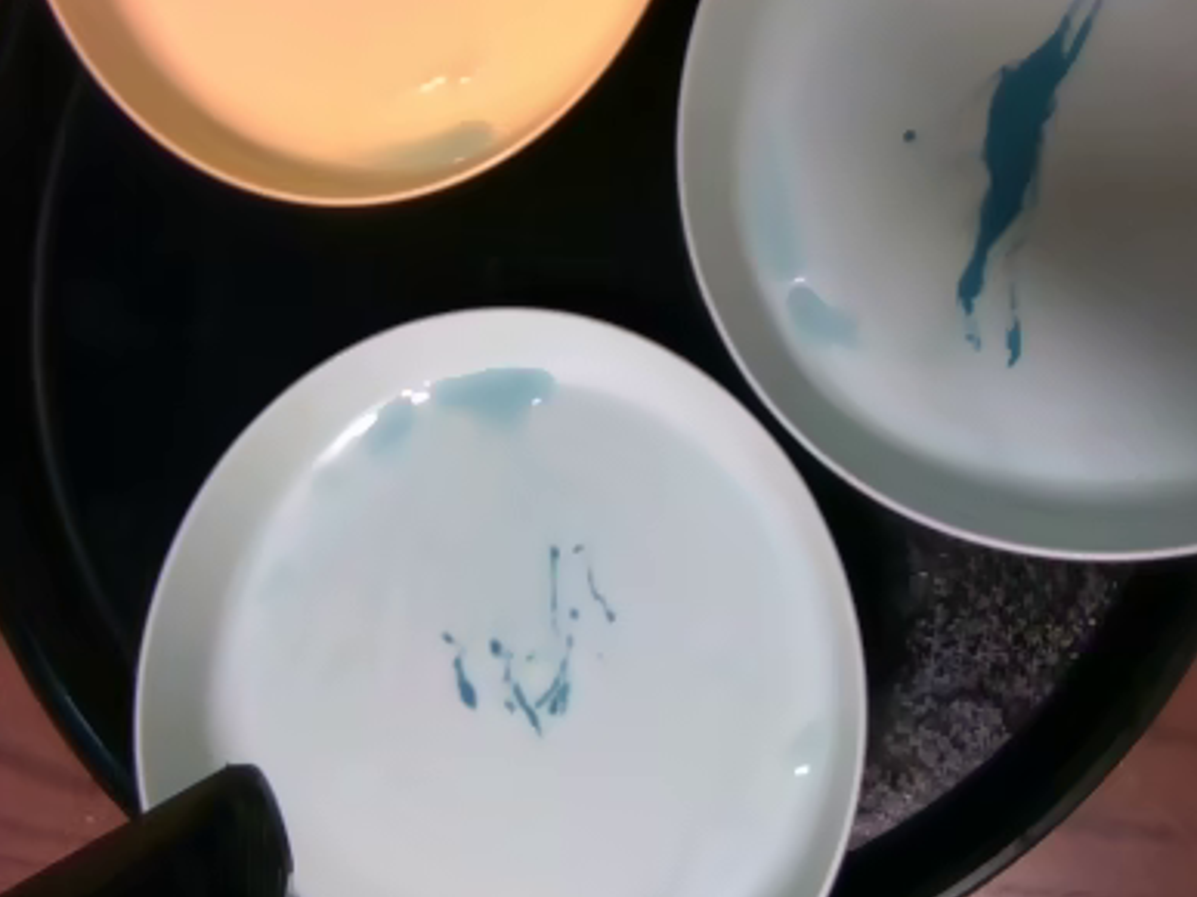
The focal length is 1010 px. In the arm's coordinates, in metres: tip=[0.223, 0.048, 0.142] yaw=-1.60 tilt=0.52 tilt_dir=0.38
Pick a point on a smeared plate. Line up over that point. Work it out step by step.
Smeared plate: pixel (499, 623)
Where the gripper would land: (887, 636)
Gap right in the picture ≈ -0.095 m
Gap up in the picture ≈ 0.001 m
Picture right, in the arm's axes = (cos(yaw), sin(yaw)) = (cos(-1.60), sin(-1.60)) = (-0.029, -1.000)
Picture up, in the arm's axes = (-sin(yaw), cos(yaw)) = (1.000, -0.029)
Move = gap right × picture right + gap up × picture up = -0.095 × (-0.029, -1.000) + 0.001 × (1.000, -0.029) = (0.004, 0.095) m
Target = tip + move = (0.223, 0.048) + (0.004, 0.095) = (0.227, 0.143) m
Distance to move = √(0.004² + 0.095²) = 0.095 m
Lined up before the move (within 0.02 m)? 0.095 ≥ 0.02, so no
